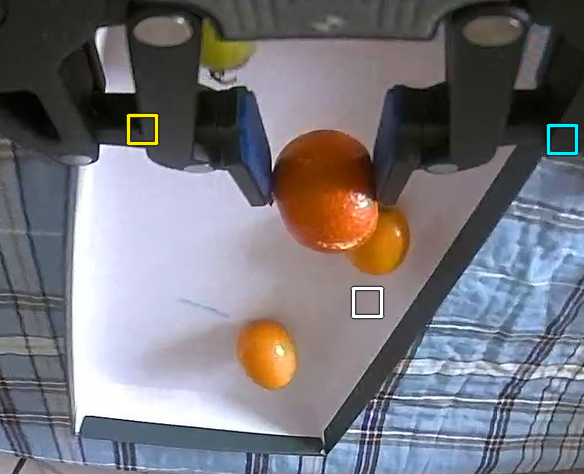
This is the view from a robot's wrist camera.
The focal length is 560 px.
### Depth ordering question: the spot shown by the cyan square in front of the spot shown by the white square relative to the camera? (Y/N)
Y

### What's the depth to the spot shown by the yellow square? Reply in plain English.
About 9 centimetres.

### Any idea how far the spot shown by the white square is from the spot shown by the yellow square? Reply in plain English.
Roughly 24 centimetres in a straight line.

